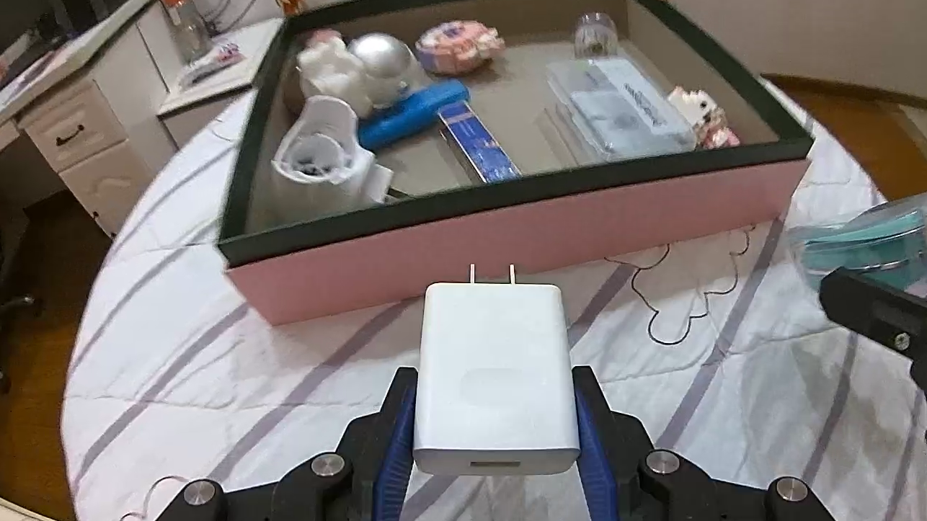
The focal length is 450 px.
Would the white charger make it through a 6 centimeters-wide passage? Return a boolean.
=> true
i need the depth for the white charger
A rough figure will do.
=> 10 centimeters
